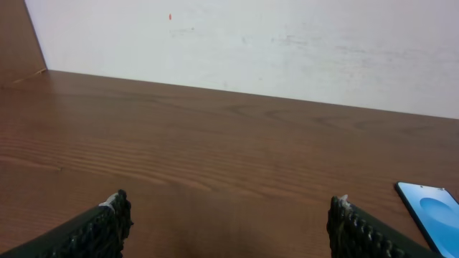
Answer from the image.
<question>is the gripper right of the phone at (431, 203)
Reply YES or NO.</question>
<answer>NO</answer>
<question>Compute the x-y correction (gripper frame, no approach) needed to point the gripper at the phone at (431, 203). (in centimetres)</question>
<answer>Move 28 cm right and 16 cm down.</answer>
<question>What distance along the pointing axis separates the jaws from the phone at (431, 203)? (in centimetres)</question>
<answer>Still 17 cm.</answer>
